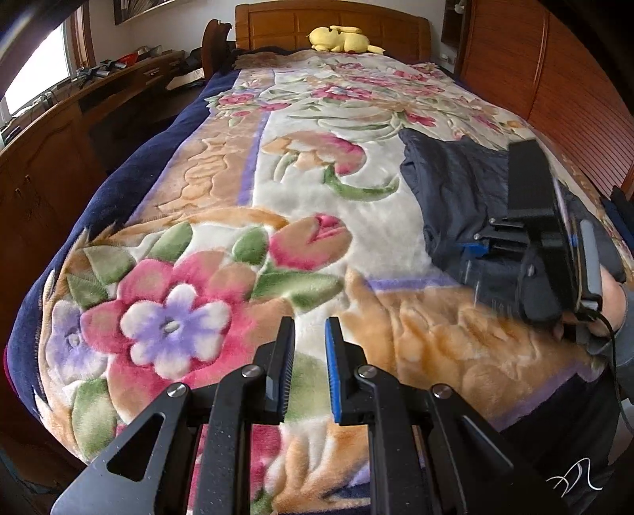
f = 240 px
What distance is the spot at (274, 264) from the camera at? Give it in millimetres. Answer in JSON.
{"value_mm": 220}

Please tell me the depth of the spot at (201, 197) as seen from the camera. Give it in millimetres. Answer in JSON.
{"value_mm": 291}

Under 500 millimetres from the camera, the spot at (268, 312)? Answer in JSON.
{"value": true}

Which is farther away in this picture, the spot at (140, 124) or the spot at (386, 203)? Answer in JSON.
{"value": "spot at (140, 124)"}

Let me know the depth of the spot at (410, 134). Give it in millimetres. Answer in JSON.
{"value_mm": 334}

How far off is the spot at (433, 176) from whoever took this picture? Give it in millimetres. Answer in JSON.
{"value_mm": 266}

